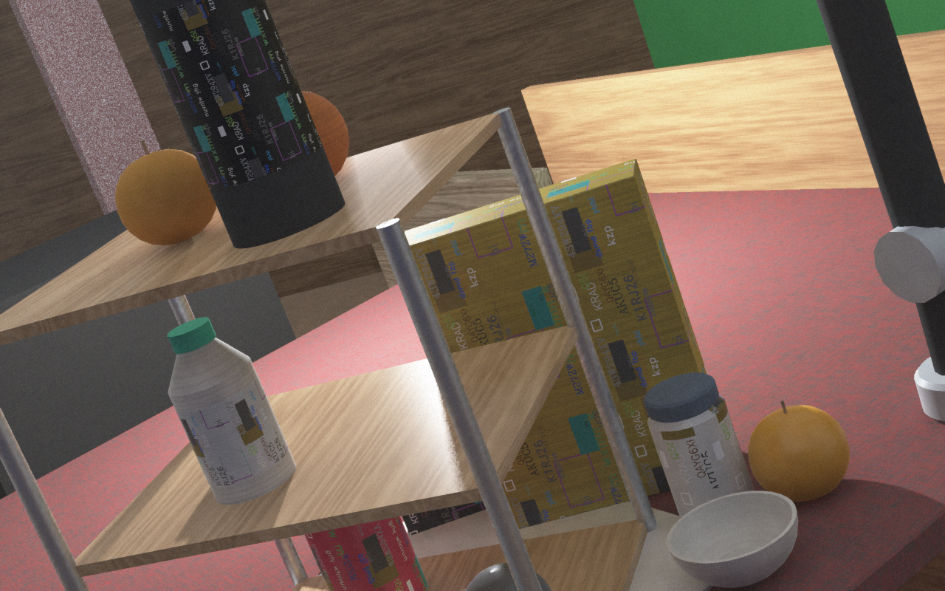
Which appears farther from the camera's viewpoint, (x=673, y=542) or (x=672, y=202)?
(x=672, y=202)

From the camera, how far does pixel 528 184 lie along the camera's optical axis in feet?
3.351

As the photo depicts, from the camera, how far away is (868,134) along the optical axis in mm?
1051

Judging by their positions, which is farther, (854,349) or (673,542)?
(854,349)

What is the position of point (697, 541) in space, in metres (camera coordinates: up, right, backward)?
(-0.180, 0.164, -1.023)

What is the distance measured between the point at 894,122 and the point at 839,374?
295 millimetres

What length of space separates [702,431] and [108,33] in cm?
223.9

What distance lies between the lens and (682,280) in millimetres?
1649

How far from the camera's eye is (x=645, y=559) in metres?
1.063

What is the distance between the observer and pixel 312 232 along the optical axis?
2.763 feet

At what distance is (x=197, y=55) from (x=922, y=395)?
24.83 inches

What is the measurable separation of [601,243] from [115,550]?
1.400 ft

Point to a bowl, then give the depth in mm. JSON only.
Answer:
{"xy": [734, 537], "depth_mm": 1027}

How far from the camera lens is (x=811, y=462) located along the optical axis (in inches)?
40.47

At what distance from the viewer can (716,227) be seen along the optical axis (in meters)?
1.799

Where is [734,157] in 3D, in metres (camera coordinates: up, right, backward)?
(0.186, 0.355, -1.896)

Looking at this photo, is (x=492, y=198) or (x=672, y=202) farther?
(x=492, y=198)

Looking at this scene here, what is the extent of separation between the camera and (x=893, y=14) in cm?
250.0
